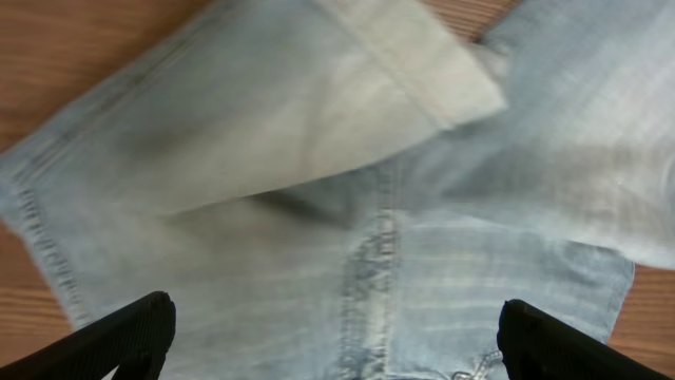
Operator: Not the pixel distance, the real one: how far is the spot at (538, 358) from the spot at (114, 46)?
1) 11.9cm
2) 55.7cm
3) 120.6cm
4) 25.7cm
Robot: 4
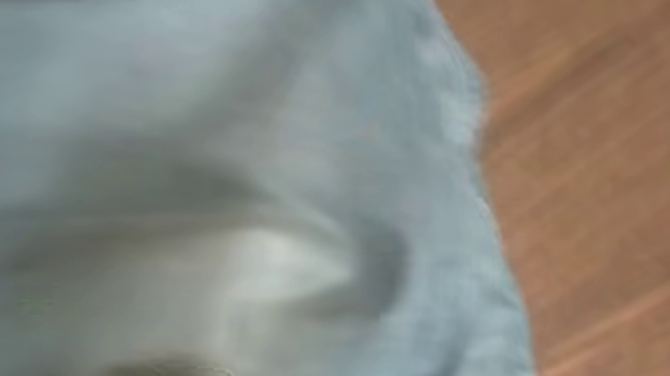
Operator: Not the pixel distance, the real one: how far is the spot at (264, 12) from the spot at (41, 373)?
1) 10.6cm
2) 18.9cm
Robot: 2
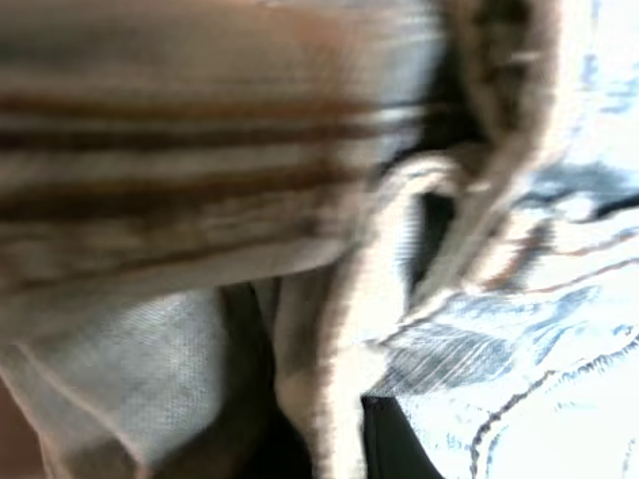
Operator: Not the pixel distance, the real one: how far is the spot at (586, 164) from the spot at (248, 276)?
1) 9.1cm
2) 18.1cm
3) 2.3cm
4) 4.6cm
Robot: 1
